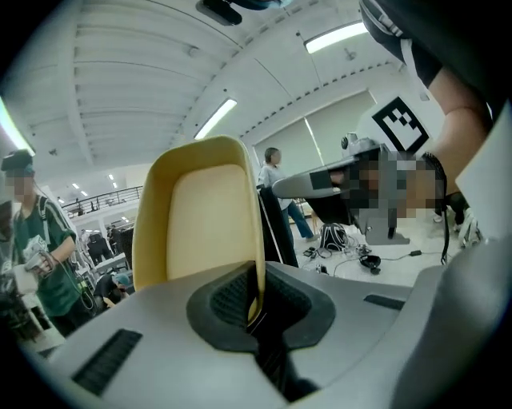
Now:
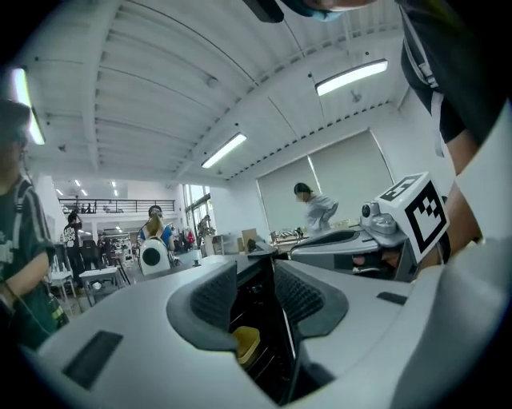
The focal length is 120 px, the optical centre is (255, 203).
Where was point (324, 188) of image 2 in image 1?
[323, 151]
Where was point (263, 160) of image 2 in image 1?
[258, 126]
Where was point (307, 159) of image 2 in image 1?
[304, 121]
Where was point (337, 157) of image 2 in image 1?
[335, 119]
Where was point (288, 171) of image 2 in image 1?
[285, 135]
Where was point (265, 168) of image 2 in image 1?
[261, 134]
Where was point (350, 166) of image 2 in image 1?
[349, 128]
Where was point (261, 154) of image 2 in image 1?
[255, 119]
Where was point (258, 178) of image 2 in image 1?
[254, 145]
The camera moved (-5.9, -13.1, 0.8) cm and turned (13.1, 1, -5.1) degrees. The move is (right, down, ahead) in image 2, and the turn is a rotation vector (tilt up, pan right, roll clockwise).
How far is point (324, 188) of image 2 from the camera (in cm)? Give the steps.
Same point in image 1: (323, 151)
Lens distortion: too large to triangulate
Depth ≈ 319.3 cm
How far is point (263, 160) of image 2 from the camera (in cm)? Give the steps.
Same point in image 1: (258, 126)
Lens distortion: too large to triangulate
Depth ≈ 393.6 cm
